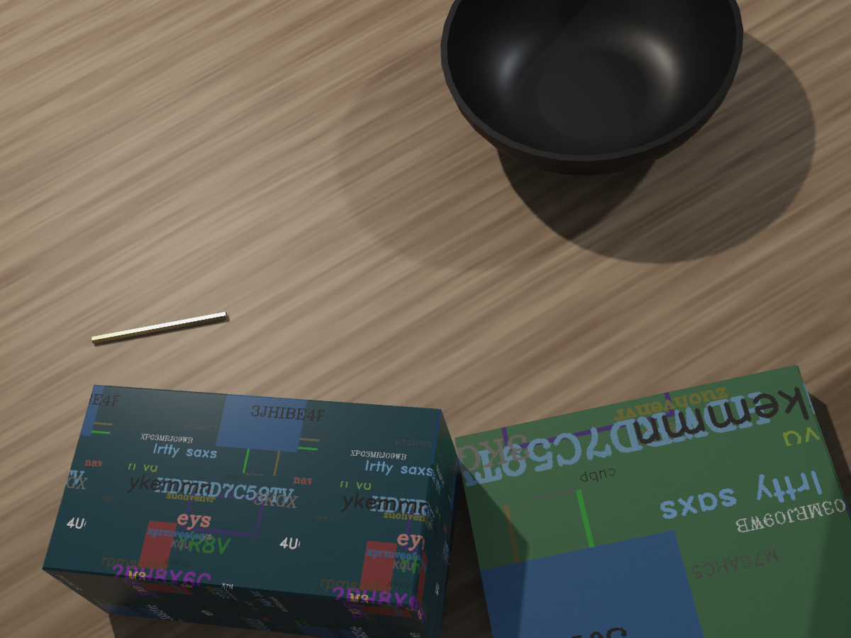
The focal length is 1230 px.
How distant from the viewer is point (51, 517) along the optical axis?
52.6 cm

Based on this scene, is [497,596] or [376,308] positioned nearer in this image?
[497,596]

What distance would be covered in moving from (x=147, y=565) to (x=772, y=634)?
0.226m

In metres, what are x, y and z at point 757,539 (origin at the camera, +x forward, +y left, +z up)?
(0.460, -0.124, -0.082)

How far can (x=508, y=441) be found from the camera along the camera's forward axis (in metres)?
0.493

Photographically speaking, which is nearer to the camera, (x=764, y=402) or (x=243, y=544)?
(x=243, y=544)

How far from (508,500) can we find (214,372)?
150 mm

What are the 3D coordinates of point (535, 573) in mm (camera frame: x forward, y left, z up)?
(467, -42, -96)

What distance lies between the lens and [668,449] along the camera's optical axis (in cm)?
48.2

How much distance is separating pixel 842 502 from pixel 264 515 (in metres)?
0.215

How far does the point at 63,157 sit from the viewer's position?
0.617m

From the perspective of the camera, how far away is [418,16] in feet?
2.050

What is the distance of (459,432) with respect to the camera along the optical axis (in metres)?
0.516

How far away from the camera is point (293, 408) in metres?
0.460

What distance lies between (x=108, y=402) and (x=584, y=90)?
0.872 ft

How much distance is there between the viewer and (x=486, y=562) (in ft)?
1.547

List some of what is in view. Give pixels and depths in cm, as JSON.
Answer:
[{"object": "box", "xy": [260, 512], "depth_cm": 44.3}]

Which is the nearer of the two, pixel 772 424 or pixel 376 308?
pixel 772 424
